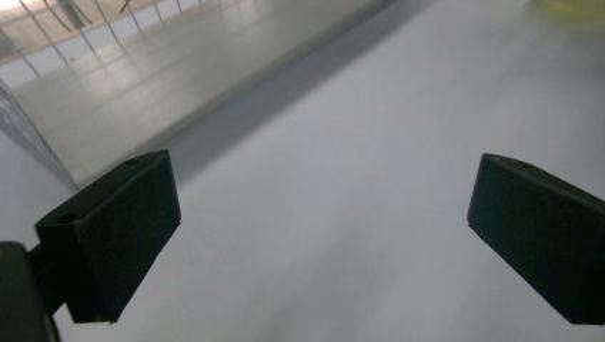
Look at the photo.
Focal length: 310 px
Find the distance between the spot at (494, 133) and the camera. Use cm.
Approx. 22.9 cm.
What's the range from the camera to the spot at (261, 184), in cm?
Approx. 20.9 cm.
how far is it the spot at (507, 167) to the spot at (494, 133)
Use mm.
Approx. 176 mm.
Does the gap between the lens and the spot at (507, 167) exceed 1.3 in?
Yes.
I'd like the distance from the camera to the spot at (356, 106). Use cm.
Approx. 25.3 cm.
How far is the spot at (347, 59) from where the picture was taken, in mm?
Approx. 292 mm.
